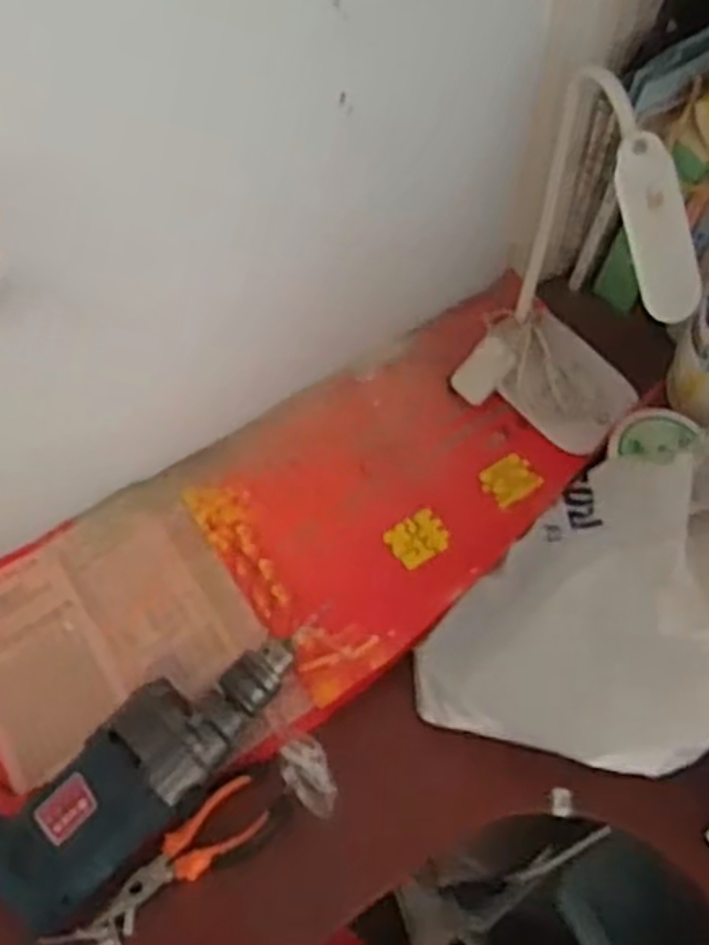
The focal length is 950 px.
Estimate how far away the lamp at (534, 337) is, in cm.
82.3
